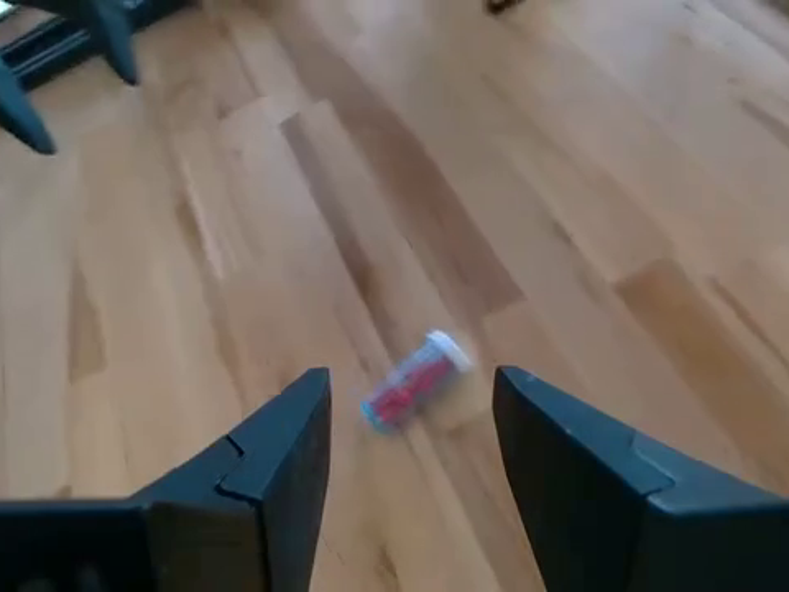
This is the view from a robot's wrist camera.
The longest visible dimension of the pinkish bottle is 6.5 cm.
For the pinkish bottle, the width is 2.9 cm.
